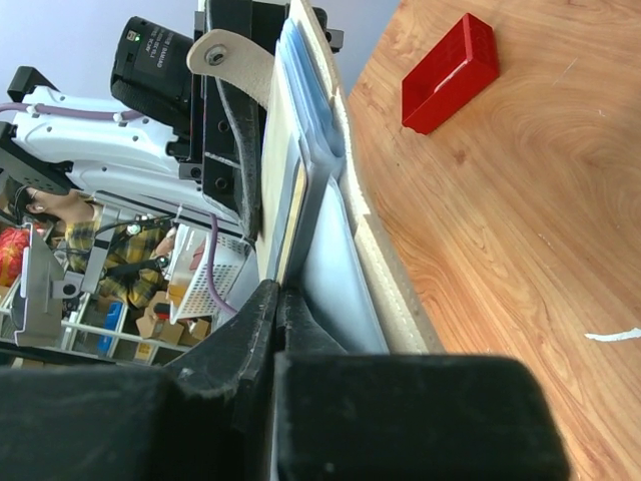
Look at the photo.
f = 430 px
So how far away from us is pixel 256,308 in this picture?
approx. 11.3cm
Where along the depth axis is pixel 213,85, counting from the camera?
approx. 21.1cm
Is distance camera to pixel 552,62 smaller than 20cm? Reply YES or NO.
NO
Next, the distance between pixel 552,62 and pixel 256,308.
approx. 33.4cm
